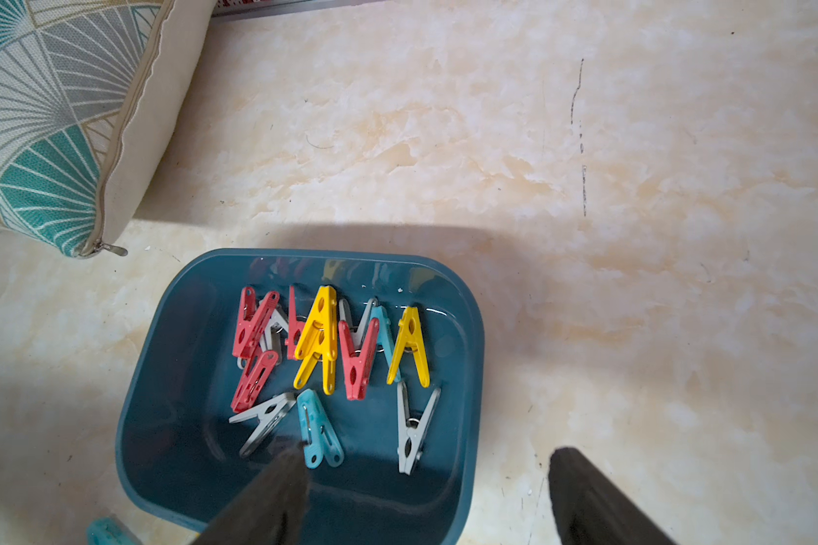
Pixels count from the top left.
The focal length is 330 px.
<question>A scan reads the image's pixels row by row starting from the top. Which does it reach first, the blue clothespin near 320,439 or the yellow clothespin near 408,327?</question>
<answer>the yellow clothespin</answer>
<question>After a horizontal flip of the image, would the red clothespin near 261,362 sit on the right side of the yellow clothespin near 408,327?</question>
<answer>yes</answer>
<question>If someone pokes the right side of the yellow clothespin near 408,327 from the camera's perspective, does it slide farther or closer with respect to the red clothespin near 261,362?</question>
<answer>closer</answer>
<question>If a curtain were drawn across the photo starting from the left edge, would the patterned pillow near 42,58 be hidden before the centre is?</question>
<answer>yes</answer>
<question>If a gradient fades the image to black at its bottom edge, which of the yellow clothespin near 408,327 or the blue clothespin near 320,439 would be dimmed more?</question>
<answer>the blue clothespin</answer>
